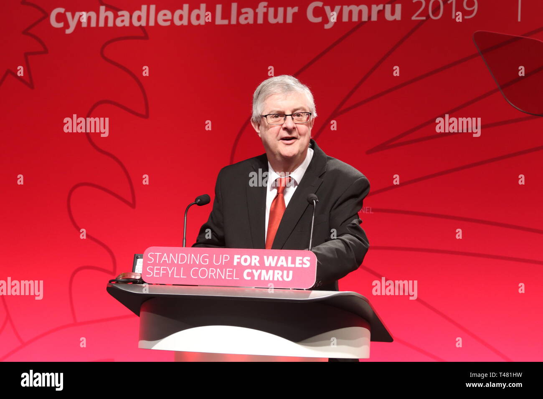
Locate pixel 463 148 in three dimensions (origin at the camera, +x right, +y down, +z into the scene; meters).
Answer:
(1.18, -0.31, 3.49)

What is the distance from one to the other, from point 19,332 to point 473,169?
3154 millimetres

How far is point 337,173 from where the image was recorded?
2383mm

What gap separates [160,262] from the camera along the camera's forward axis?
68.8 inches

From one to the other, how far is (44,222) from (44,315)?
63cm

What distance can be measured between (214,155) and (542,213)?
2.07 meters

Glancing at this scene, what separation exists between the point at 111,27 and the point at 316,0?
4.61 feet

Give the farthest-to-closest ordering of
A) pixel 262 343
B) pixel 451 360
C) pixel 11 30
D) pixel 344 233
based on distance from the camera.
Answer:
pixel 11 30, pixel 451 360, pixel 344 233, pixel 262 343

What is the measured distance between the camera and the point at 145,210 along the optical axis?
3801mm

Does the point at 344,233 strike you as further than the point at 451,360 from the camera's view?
No

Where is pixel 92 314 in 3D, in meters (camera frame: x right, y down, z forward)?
(-1.19, 0.77, 3.77)

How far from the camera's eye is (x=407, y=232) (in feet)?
11.6

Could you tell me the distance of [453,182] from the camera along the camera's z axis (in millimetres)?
3508

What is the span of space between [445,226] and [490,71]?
1.00m

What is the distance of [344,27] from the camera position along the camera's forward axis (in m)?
3.68

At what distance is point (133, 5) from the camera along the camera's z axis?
3.87 m

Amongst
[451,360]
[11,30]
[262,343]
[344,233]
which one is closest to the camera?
[262,343]

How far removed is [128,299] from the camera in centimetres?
180

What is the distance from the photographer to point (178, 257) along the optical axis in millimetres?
1730

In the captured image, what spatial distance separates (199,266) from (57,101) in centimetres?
270

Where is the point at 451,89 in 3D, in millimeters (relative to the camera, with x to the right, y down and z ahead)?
(1114, -682, 3516)
